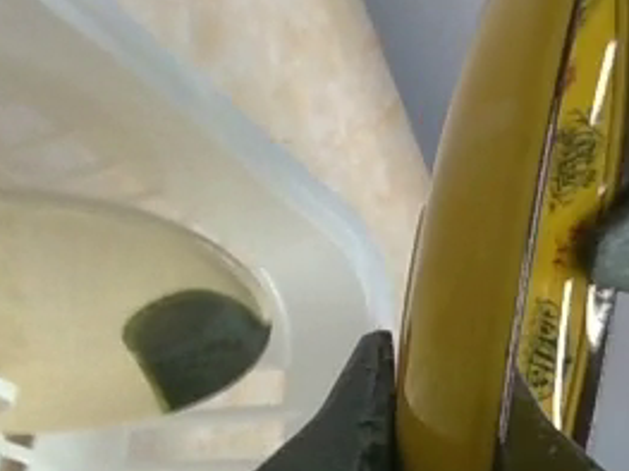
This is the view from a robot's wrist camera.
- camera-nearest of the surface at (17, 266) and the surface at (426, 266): the surface at (426, 266)
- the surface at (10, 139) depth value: 29.6cm
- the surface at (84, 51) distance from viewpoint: 25.7cm
